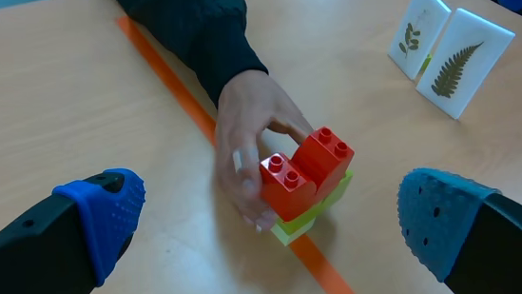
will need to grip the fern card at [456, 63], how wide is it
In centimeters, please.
About 6 centimeters
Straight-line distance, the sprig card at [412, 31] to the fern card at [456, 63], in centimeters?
About 8 centimeters
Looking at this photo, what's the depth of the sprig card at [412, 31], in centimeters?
About 47 centimeters
